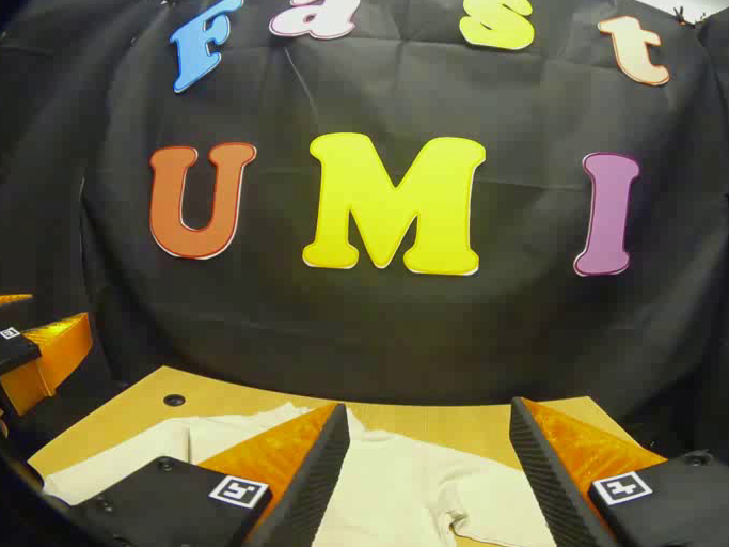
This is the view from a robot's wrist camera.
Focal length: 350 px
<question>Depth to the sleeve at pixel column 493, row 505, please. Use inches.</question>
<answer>15.0 inches.</answer>
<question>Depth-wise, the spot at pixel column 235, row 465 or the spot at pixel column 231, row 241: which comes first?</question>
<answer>The spot at pixel column 235, row 465.</answer>
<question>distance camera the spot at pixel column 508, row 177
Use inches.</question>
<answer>24.8 inches.</answer>
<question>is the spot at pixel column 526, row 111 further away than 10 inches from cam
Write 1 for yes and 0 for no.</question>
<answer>1</answer>
